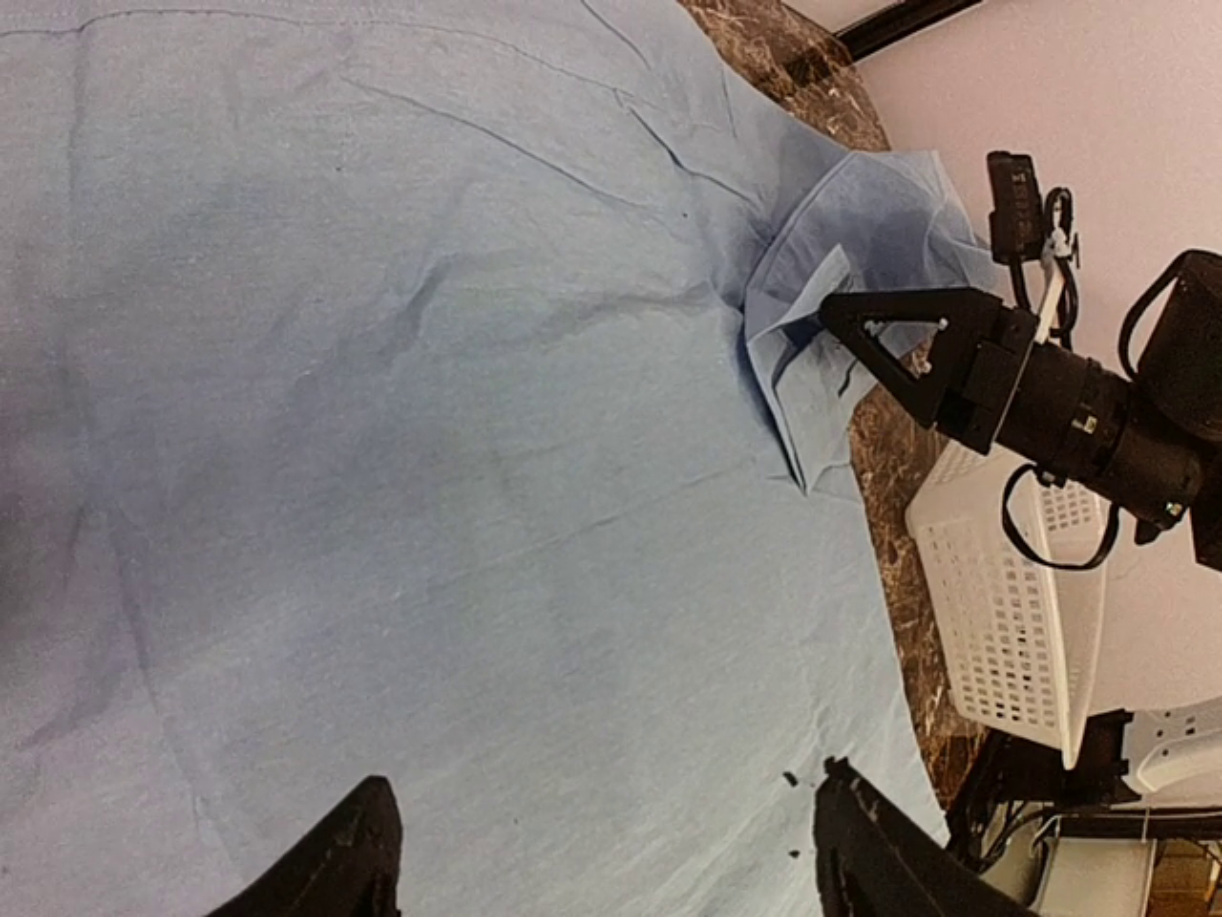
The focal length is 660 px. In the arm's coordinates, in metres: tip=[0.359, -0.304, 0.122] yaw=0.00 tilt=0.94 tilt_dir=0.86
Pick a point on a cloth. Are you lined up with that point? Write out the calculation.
Cloth: pixel (396, 478)
Spot straight below the gripper: (367, 721)
Gap right in the picture ≈ 0.006 m
Gap up in the picture ≈ 0.070 m
Picture right, in the arm's axes = (cos(yaw), sin(yaw)) = (cos(0.00), sin(0.00)) = (1.000, 0.000)
Picture up, in the arm's axes = (-sin(yaw), cos(yaw)) = (0.000, 1.000)
Move = gap right × picture right + gap up × picture up = 0.006 × (1.000, 0.000) + 0.070 × (0.000, 1.000) = (0.006, 0.070) m
New position = tip + move = (0.359, -0.304) + (0.006, 0.070) = (0.365, -0.234) m
Length of the move = √(0.006² + 0.070²) = 0.070 m
Lined up (within 0.02 m)? 0.070 ≥ 0.02, so no
